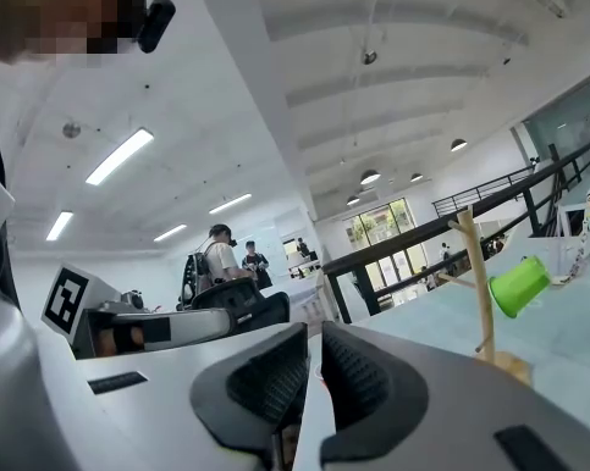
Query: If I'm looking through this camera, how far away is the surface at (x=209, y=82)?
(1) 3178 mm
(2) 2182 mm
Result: 2
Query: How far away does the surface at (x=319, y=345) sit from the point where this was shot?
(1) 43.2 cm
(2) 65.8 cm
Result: 2
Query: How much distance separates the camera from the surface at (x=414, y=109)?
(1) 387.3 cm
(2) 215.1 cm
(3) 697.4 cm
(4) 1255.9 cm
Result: 1
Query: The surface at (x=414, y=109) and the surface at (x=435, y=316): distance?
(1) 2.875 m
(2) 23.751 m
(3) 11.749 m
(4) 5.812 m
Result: 4
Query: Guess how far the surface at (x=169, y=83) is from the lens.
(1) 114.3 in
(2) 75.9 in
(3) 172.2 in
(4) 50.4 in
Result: 2
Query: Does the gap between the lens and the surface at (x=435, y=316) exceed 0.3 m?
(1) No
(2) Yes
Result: 2
